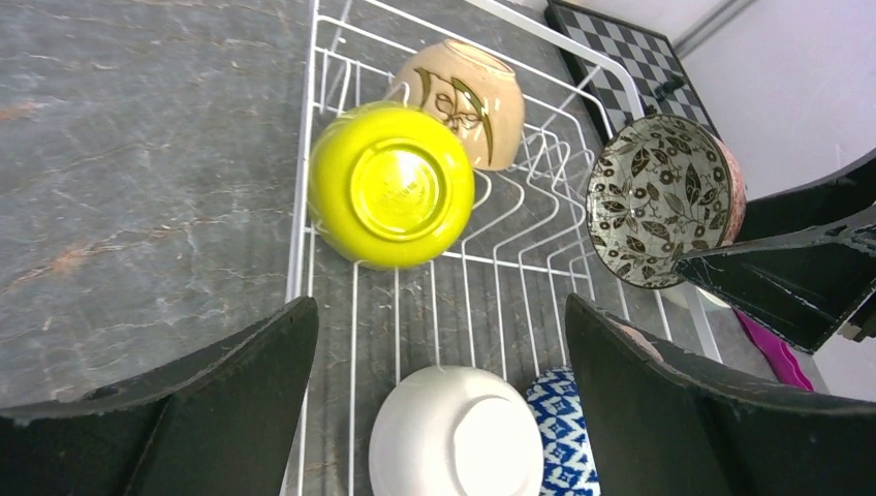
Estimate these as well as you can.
Compared with the fingertips, the white bowl @ (455, 446) sits off to the side by 0.7 cm right.
Compared with the fingertips, the glossy yellow-green bowl @ (390, 193) sits off to the side by 2.8 cm left.
The approach depth from the fingertips to the glossy yellow-green bowl @ (390, 193) is about 10.6 cm.
